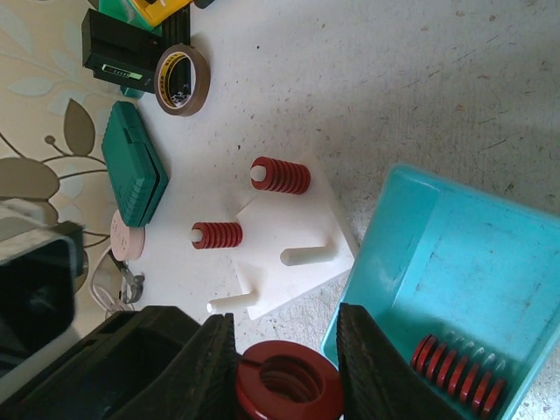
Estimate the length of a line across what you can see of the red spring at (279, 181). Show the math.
Real size ≈ 2.8 cm
Opposite edges: (278, 192), (282, 161)
Size in the image = √((282 − 278)² + (192 − 161)²) = 31 px
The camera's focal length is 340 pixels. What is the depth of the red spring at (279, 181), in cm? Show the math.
Distance = focal length × real size / size in the image = 340 × 2.8 / 31 = 30.7 cm
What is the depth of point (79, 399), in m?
0.124
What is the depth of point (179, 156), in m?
0.540
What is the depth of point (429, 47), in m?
0.262
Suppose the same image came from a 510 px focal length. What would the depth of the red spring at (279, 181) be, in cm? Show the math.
Distance = focal length × real size / size in the image = 510 × 2.8 / 31 = 46.1 cm
